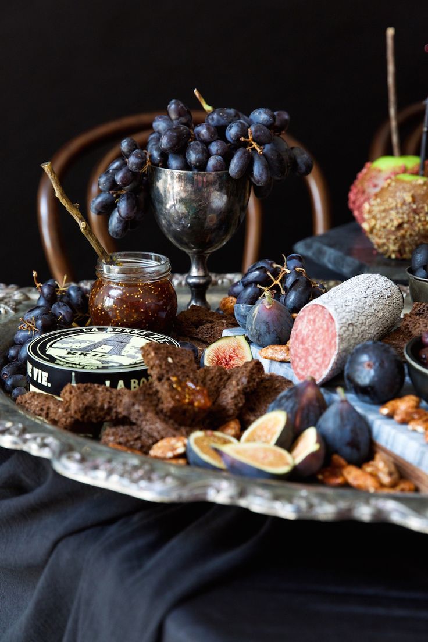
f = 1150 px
[request] What distance separates the silver goblet at x=198, y=216 from the glass jar at x=134, y=292?
1. 10 cm
2. 5 cm
3. 2 cm
[reply] 1.
[request] Estimate how far from the lens the glass jar is.
1. 282 cm
2. 162 cm
3. 93 cm
4. 491 cm
[reply] 3.
[request] Quick one: the silver goblet nearer the lens than the salami log?
1. No
2. Yes
[reply] 1.
[request] Range to the pile of nuts at x=366, y=475?
1. 72 cm
2. 34 cm
[reply] 1.
[request] Work out which of the point at x=245, y=381 and the point at x=123, y=211 is closer to the camera.
1. the point at x=123, y=211
2. the point at x=245, y=381
[reply] 2.
[request] What distance separates the salami log at x=342, y=324 from the bunch of dark grapes at x=200, y=155?
1. 12 cm
2. 21 cm
[reply] 2.
[request] The point at x=204, y=217 or the round tin container, farther from camera?
1. the point at x=204, y=217
2. the round tin container
[reply] 1.
[request] Distance of the point at x=204, y=217 relative to the round tin container at x=90, y=357?
1. 19 cm
2. 10 cm
[reply] 1.
